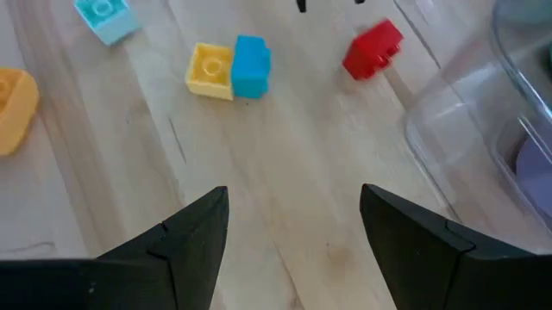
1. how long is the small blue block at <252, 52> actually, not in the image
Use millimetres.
43 mm
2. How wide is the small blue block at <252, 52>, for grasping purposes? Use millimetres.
25 mm
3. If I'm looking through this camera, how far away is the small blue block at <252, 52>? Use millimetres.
191 mm
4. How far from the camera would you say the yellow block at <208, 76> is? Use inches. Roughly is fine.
8 in
